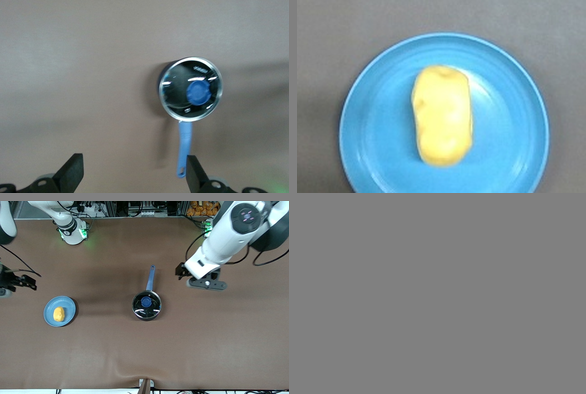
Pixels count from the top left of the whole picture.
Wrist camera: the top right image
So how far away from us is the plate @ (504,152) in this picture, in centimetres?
46.7 centimetres.
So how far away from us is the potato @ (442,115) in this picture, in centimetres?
42.3 centimetres.
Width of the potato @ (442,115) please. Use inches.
2.0 inches.
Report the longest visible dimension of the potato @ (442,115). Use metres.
0.091 metres.
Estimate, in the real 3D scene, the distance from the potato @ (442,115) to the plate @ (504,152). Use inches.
3.2 inches.
